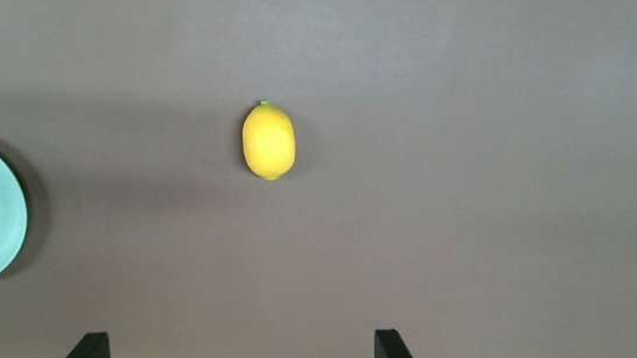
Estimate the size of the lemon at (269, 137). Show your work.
Actual size ≈ 9.0 cm
Edges: (269, 102), (269, 180)
Size in the image = 180 − 102 = 78 px
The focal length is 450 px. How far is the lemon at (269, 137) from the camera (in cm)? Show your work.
Distance = focal length × actual size / size in the image = 450 × 9.0 / 78 = 51.9 cm
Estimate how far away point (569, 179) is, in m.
0.60
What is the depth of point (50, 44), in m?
0.51
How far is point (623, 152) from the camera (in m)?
0.59
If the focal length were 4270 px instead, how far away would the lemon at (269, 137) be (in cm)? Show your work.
Distance = focal length × actual size / size in the image = 4270 × 9.0 / 78 = 492.7 cm
